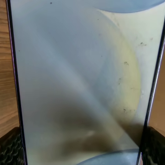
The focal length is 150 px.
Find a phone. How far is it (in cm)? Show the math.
Position in the image: (81, 82)
Edge pixels: (15, 82), (156, 82)
Size in the image = 156 - 15 = 141 px
Physical size ≈ 7.5 cm
Depth = focal length * physical size / size in the image = 150 * 7.5 / 141 = 8.0 cm
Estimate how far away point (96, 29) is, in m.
0.071
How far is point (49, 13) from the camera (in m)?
0.068
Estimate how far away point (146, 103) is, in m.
0.083
